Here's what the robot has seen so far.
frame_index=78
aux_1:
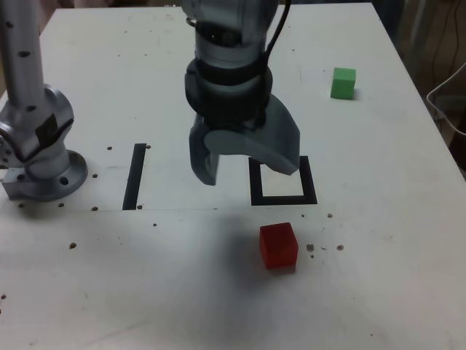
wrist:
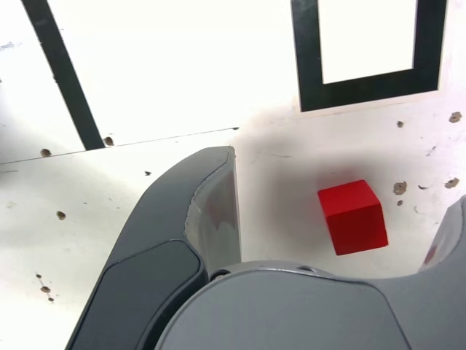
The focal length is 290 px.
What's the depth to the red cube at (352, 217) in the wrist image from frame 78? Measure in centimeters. 20.8 centimetres
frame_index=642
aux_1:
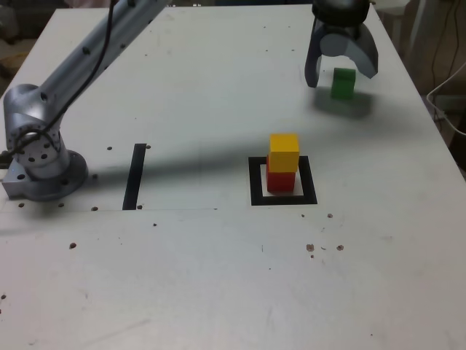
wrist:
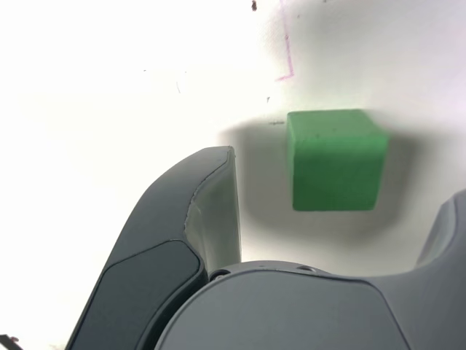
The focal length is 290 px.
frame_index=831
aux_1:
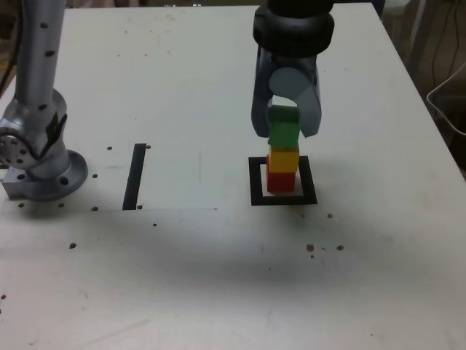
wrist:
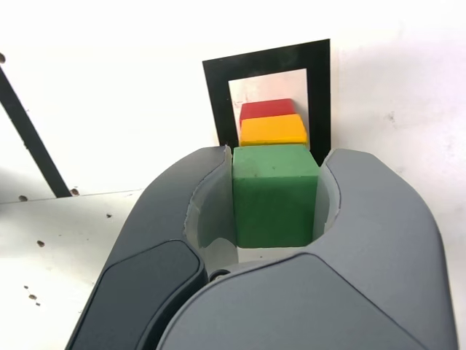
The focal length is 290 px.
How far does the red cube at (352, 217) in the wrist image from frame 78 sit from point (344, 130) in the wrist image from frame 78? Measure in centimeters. 6.8 centimetres
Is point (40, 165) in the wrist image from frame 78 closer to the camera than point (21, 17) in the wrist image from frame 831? no
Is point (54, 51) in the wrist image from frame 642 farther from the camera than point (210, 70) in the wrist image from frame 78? no
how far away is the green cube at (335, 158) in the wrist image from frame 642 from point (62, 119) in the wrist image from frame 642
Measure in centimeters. 16.2 centimetres
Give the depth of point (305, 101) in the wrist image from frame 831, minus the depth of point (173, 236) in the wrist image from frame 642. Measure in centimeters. 15.4 centimetres
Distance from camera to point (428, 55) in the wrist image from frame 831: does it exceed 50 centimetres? no
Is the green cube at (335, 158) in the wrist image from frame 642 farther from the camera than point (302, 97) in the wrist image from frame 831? no
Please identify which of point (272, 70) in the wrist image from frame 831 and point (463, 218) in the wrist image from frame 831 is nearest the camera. point (272, 70) in the wrist image from frame 831
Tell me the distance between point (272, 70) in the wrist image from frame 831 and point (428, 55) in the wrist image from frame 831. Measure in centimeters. 11.4 centimetres
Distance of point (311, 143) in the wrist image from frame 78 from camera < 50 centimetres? yes
